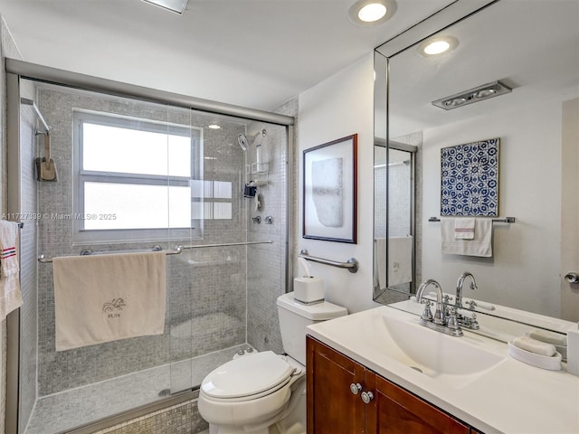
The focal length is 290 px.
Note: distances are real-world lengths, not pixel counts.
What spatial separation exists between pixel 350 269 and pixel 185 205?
1.22m

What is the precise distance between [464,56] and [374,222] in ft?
2.78

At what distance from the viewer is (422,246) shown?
4.66 feet

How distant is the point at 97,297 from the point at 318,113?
1.74 meters

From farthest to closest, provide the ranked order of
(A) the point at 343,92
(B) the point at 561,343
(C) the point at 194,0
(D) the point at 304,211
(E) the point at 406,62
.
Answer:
(D) the point at 304,211 → (A) the point at 343,92 → (E) the point at 406,62 → (C) the point at 194,0 → (B) the point at 561,343

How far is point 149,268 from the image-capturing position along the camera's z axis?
5.70ft

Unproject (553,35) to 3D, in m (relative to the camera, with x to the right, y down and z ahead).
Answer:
(0.90, -0.62, 1.00)

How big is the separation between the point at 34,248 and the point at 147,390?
3.74 feet

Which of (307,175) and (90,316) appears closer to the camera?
(90,316)

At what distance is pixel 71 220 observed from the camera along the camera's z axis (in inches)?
70.1

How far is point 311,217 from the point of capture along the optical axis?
6.71 feet

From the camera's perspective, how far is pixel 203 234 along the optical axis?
7.10 ft

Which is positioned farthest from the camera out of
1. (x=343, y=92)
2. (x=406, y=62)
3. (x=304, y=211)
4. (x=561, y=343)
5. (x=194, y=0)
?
(x=304, y=211)

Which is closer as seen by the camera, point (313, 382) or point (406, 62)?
point (313, 382)

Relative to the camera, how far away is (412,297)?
1.44 metres

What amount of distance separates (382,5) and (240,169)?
4.55 feet

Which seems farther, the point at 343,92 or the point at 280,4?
the point at 343,92

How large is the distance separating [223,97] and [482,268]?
201 centimetres

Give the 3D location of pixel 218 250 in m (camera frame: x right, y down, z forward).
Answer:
(-0.55, 0.26, 2.28)

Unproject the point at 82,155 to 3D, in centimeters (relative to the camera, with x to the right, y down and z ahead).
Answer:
(-131, -39, 186)

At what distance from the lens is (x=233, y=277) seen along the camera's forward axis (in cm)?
238

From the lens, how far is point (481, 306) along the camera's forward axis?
3.87 ft

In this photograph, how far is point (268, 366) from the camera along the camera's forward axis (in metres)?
1.62
